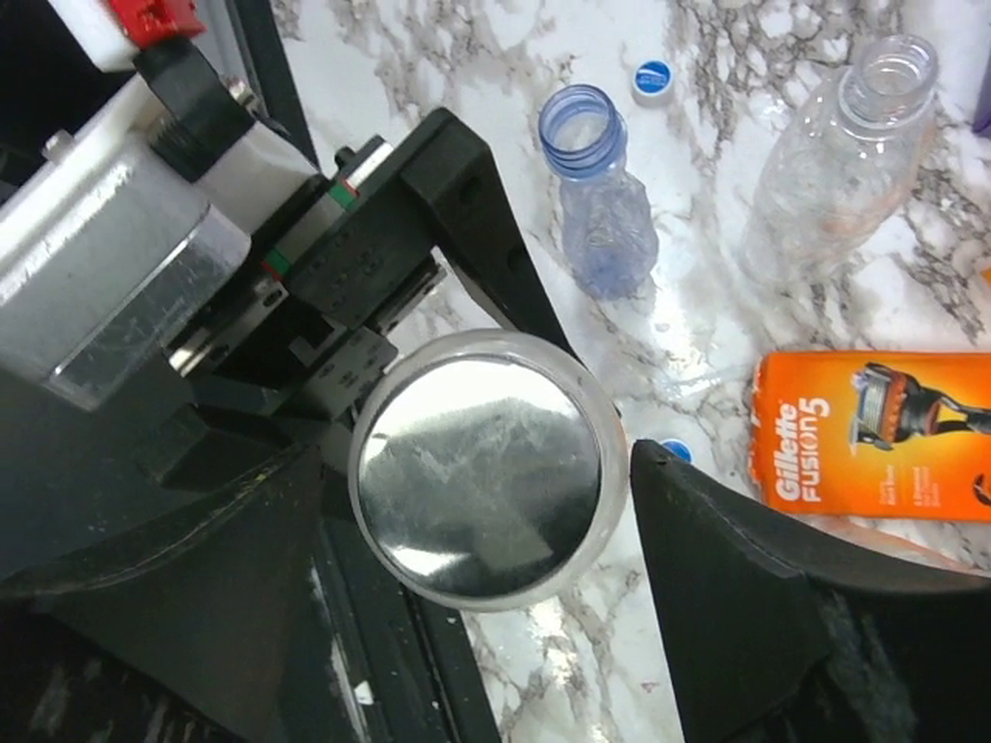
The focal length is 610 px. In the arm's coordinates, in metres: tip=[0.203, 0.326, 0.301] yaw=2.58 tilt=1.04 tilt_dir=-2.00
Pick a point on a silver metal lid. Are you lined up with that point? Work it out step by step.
Silver metal lid: pixel (477, 472)
Going straight down, the gripper lands at: (474, 455)
Gap right in the picture ≈ 0.006 m
Gap up in the picture ≈ -0.004 m
Picture right, in the arm's axes = (cos(yaw), sin(yaw)) = (cos(2.58), sin(2.58)) = (-0.846, 0.533)
Picture up, in the arm's axes = (-sin(yaw), cos(yaw)) = (-0.533, -0.846)
Move = gap right × picture right + gap up × picture up = 0.006 × (-0.846, 0.533) + (-0.004) × (-0.533, -0.846) = (-0.003, 0.007) m
Target = tip + move = (0.203, 0.326) + (-0.003, 0.007) = (0.200, 0.333) m
Distance to move = √((-0.003)² + 0.007²) = 0.008 m
Lined up (within 0.02 m)? 0.008 < 0.02, so yes
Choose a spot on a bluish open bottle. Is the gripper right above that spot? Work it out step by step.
Bluish open bottle: pixel (596, 194)
Going straight down, the gripper lands at: (474, 455)
Gap right in the picture ≈ 0.026 m
Gap up in the picture ≈ 0.111 m
Picture right, in the arm's axes = (cos(yaw), sin(yaw)) = (cos(2.58), sin(2.58)) = (-0.846, 0.533)
Picture up, in the arm's axes = (-sin(yaw), cos(yaw)) = (-0.533, -0.846)
Move = gap right × picture right + gap up × picture up = 0.026 × (-0.846, 0.533) + 0.111 × (-0.533, -0.846) = (-0.081, -0.080) m
Target = tip + move = (0.203, 0.326) + (-0.081, -0.080) = (0.122, 0.246) m
Distance to move = √((-0.081)² + (-0.080)²) = 0.114 m
Lined up (within 0.02 m)? 0.114 ≥ 0.02, so no
